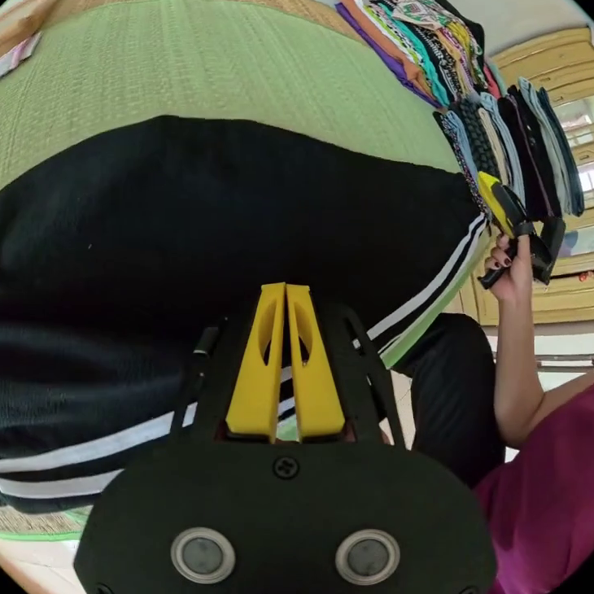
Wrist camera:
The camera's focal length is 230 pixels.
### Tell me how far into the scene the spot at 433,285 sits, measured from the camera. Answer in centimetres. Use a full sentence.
The spot at 433,285 has a depth from the camera of 35.4 centimetres.

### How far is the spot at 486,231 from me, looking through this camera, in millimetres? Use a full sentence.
Measured from the camera, the spot at 486,231 is 728 millimetres away.

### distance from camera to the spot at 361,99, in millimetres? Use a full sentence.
The distance between the lens and the spot at 361,99 is 379 millimetres.

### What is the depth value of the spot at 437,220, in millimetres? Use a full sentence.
The spot at 437,220 appears at a camera distance of 397 millimetres.

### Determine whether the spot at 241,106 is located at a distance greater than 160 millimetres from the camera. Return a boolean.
True

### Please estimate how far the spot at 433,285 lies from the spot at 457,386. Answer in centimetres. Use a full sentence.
The real-world distance between the spot at 433,285 and the spot at 457,386 is approximately 19.3 centimetres.

